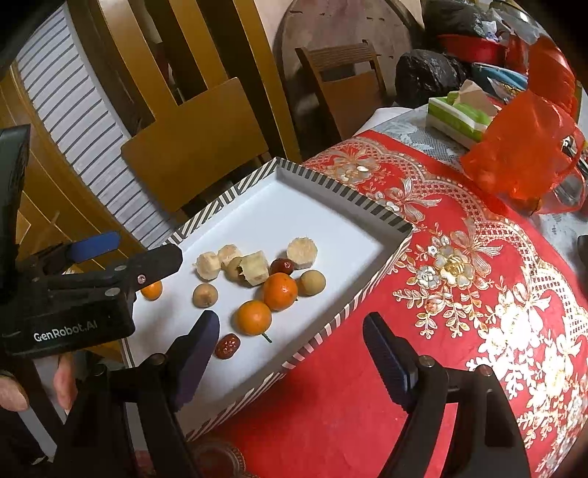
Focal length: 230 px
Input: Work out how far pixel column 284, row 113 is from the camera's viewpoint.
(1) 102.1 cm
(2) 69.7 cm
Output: (2) 69.7 cm
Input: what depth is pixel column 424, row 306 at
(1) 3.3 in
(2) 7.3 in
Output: (2) 7.3 in
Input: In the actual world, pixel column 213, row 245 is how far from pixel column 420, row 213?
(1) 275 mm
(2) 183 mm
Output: (1) 275 mm
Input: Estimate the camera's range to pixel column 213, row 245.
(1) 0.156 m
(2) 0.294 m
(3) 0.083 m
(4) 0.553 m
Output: (2) 0.294 m
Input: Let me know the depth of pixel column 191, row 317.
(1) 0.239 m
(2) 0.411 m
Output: (1) 0.239 m
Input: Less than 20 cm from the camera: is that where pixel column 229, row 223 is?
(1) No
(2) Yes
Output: (1) No
